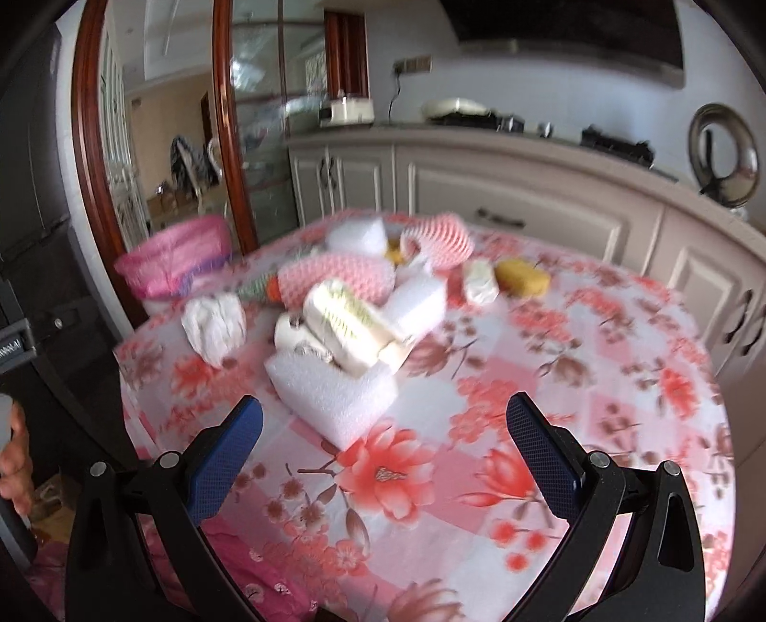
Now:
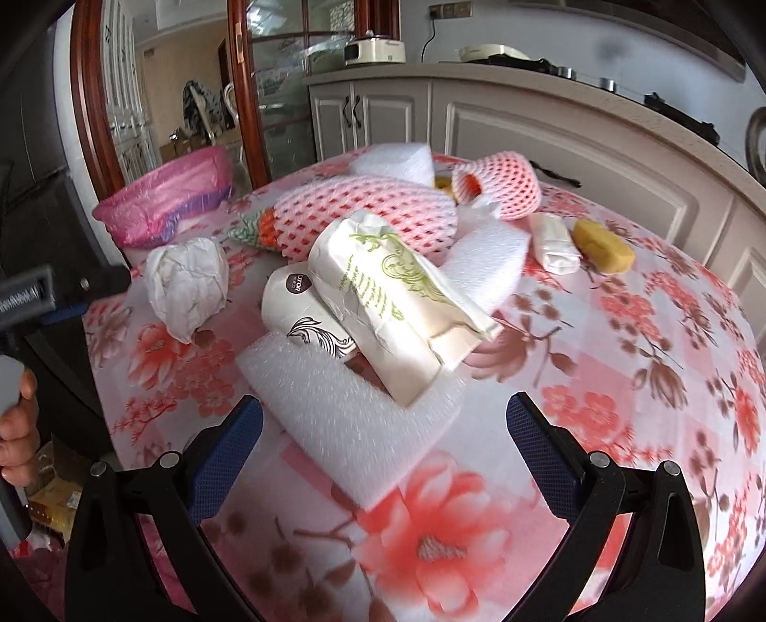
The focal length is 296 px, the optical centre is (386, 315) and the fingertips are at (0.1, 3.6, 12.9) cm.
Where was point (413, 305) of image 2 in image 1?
[365, 331]
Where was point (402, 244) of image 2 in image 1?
[353, 296]
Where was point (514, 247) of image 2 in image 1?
[431, 291]
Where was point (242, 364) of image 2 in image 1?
[268, 365]
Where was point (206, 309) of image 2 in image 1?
[232, 344]
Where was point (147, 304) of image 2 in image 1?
[181, 341]
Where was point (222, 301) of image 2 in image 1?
[242, 338]
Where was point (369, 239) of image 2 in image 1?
[336, 294]
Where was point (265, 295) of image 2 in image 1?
[277, 330]
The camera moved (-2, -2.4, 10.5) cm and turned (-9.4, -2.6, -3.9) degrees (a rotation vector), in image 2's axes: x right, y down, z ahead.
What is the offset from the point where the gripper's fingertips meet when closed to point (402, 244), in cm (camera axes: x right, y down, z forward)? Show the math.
In image 1: (353, 296)
Lens distortion: small
Corrected for the turn = (353, 296) rotated by (9.4, 2.6, 3.9) degrees = (369, 245)
Disparity in x = 369 − 402 = -33 px
Pixels from centre = 369 − 386 = -17 px
Depth = (focal length × move right − pixels from centre × move ahead) / disparity = (296 × (-2) − (-17) × 10.5) / (-33) = (-592 − (-178.5)) / (-33) = -413.5 / (-33) = 12.5 cm
Right of the camera = (x − centre x) × depth / focal length = (402 − 386) × 12.5 / 296 = 0.7 cm
Down from the camera = (y − centre y) × depth / focal length = (244 − 315) × 12.5 / 296 = -3.0 cm
From the fingertips = (right, down, depth) − fingertips = (0.7, -3.0, 12.5) − (0.1, 3.6, 12.9) = (0.6, -6.6, -0.4) cm
Would closing now pinch that exact spot? no
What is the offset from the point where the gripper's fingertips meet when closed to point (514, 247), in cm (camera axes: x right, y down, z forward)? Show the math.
In image 1: (431, 291)
Lens distortion: too large to triangulate
Depth ≈ 17.8 cm
Right of the camera ≈ 8.4 cm
Down from the camera ≈ -4.5 cm
From the fingertips = (right, down, depth) − fingertips = (8.4, -4.5, 17.8) − (0.1, 3.6, 12.9) = (8.3, -8.1, 4.9) cm
Would closing now pinch that exact spot? no
